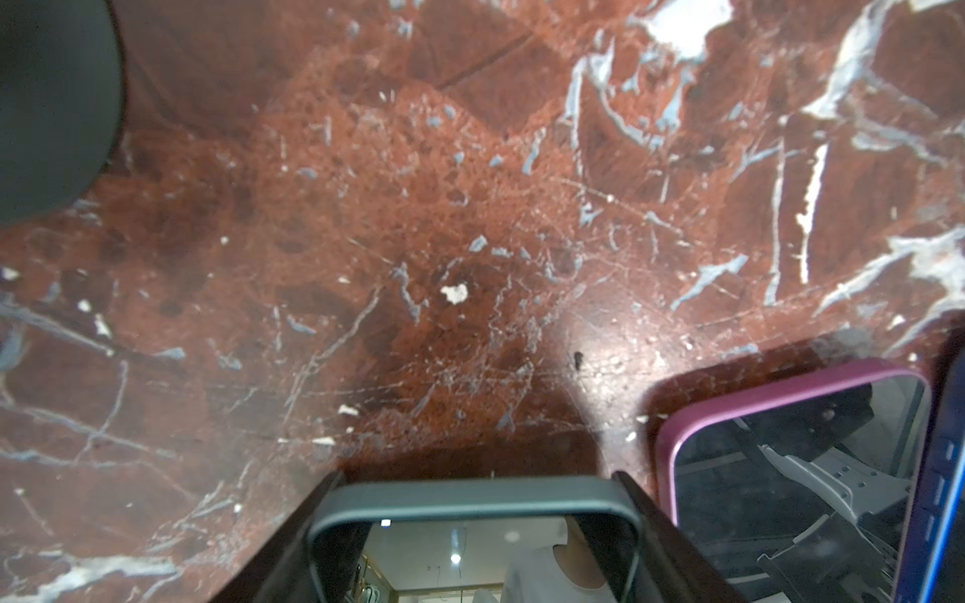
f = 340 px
Question: How much should the claw move across and up or down to aim at the pink-cased phone (cm)? Reply in plain English.
Answer: I'd say 9.8 cm right and 3.2 cm up.

Question: Quick check: fingertips to the pink-cased phone, along the approach axis, how far (cm)? Reply in plain English.
Answer: The pink-cased phone is 0.8 cm ahead.

